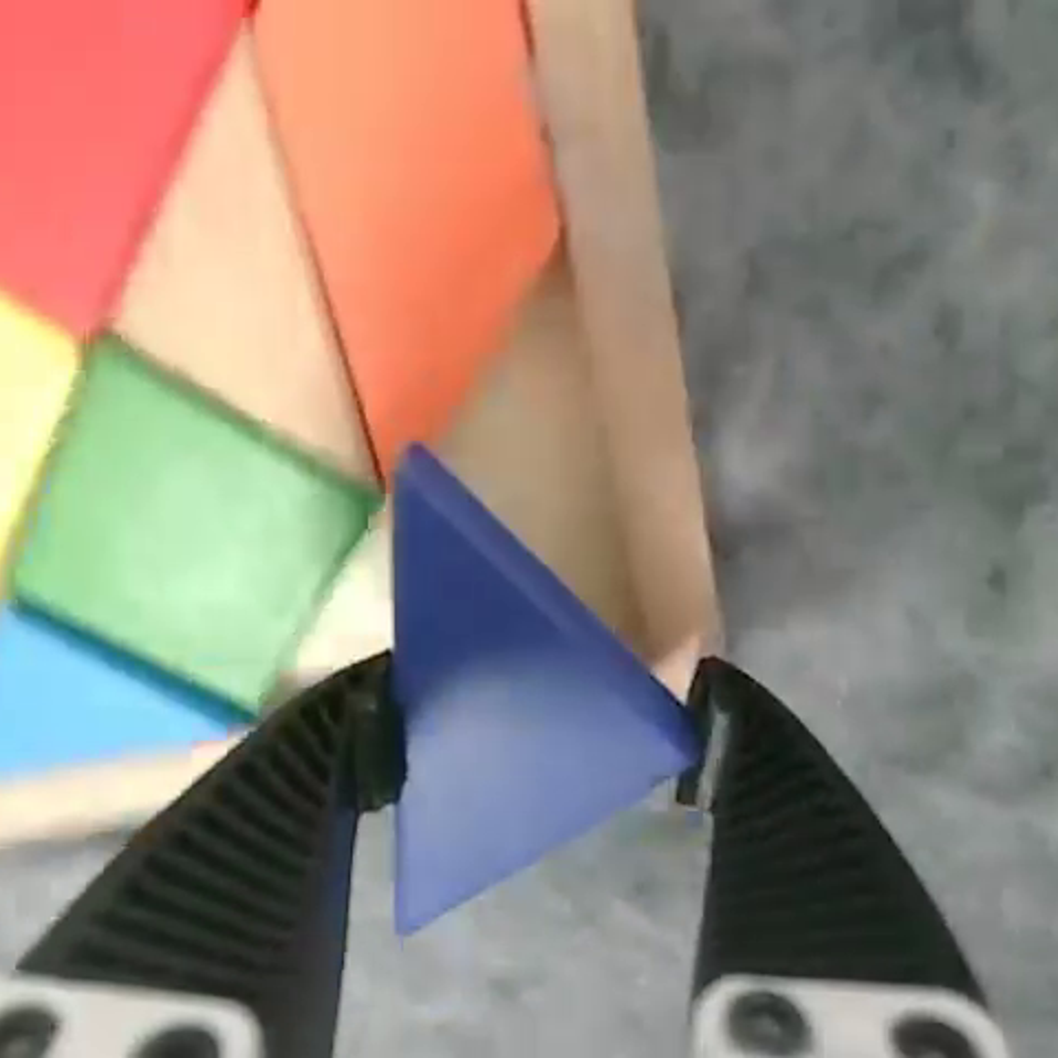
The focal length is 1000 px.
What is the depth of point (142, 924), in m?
0.082
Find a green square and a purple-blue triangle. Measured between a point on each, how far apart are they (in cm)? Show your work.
Green square: at (188, 541), depth ≈ 12.3 cm
Purple-blue triangle: at (541, 728), depth ≈ 11.1 cm
Gap across the image ≈ 4.7 cm
Depth gap = 12.3 − 11.1 = 1.2 cm
Straight-line distance = √(gap across the image² + depth gap²) = √(4.7² + 1.2²) = 4.9 cm
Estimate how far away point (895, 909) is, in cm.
8.6
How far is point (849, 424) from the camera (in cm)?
11.9
